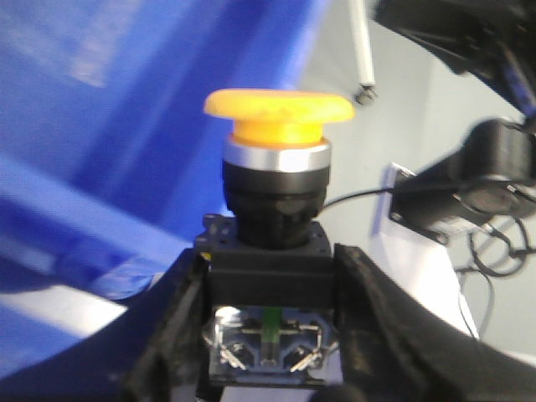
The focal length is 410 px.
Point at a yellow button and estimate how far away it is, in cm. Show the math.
Position in the image: (270, 117)
Opposite edges: (219, 116), (340, 120)
Apparent size = sqrt((340 - 219)^2 + (120 - 116)^2) = 121 px
Physical size ≈ 3.0 cm
Depth = focal length * physical size / apparent size = 410 * 3.0 / 121 = 10.2 cm
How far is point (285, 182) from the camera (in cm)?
10.0
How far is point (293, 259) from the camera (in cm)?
10.6
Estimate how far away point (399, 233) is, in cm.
49.3
